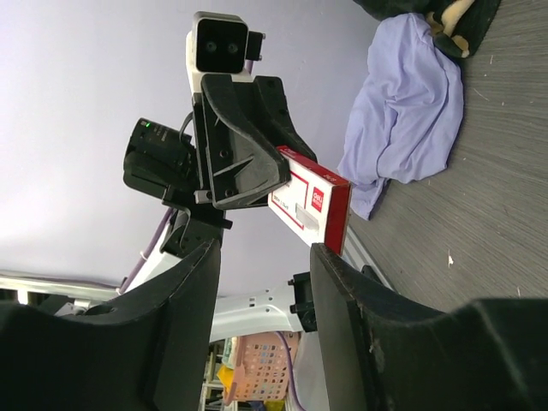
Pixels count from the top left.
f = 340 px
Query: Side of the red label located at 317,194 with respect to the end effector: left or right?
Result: right
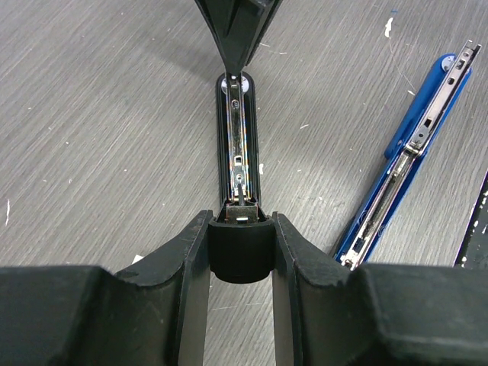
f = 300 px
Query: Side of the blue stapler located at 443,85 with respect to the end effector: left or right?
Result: right
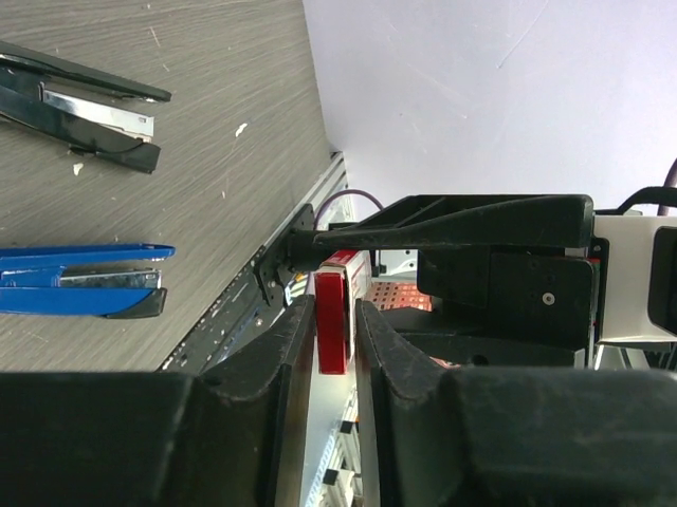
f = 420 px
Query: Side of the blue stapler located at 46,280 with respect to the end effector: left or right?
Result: left
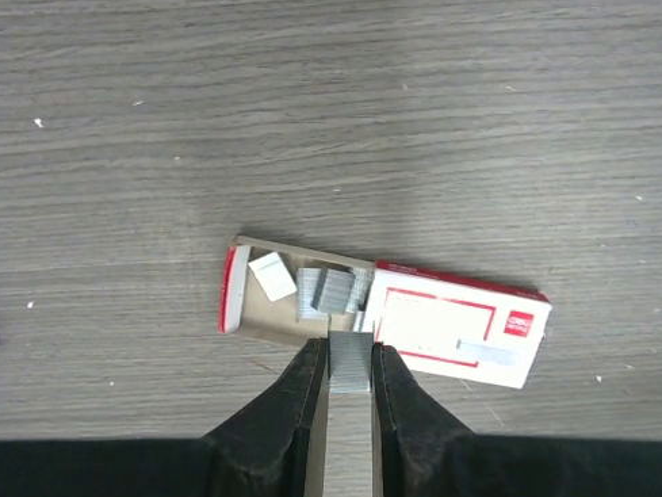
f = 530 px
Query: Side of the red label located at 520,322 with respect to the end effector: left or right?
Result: right
